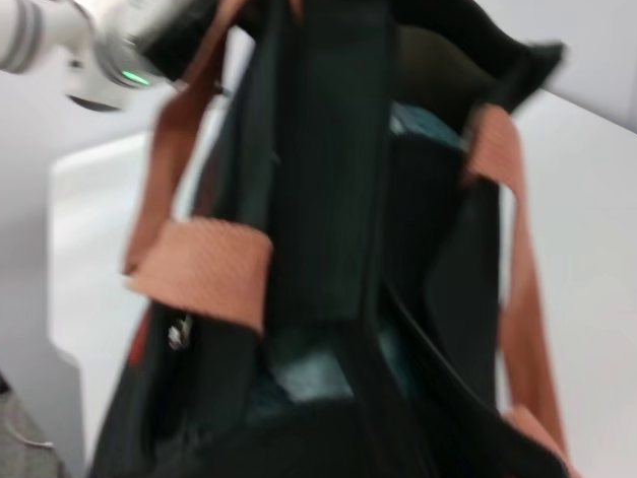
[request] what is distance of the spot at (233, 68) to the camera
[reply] The spot at (233, 68) sits about 880 millimetres away.
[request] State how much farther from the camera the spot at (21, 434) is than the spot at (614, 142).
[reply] About 784 millimetres further away.
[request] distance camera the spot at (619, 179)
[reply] 586 millimetres, roughly.
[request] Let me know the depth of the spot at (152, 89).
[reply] The spot at (152, 89) sits about 856 millimetres away.
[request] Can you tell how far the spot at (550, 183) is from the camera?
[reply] 598 millimetres.
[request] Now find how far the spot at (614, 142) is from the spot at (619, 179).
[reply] approx 71 millimetres
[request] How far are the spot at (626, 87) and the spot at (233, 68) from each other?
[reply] Close to 508 millimetres.
